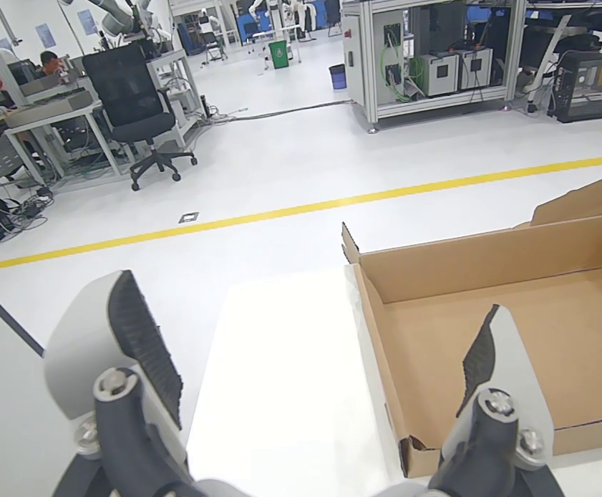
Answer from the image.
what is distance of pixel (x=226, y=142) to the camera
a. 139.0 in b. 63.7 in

a

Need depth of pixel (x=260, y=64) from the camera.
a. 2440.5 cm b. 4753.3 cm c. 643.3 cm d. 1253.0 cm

c

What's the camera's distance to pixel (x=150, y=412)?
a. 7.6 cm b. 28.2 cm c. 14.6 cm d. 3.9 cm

a

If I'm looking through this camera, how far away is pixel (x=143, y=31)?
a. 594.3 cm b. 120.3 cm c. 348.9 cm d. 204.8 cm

c

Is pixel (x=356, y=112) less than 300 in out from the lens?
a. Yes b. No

a

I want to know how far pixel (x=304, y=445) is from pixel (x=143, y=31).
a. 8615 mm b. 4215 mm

b

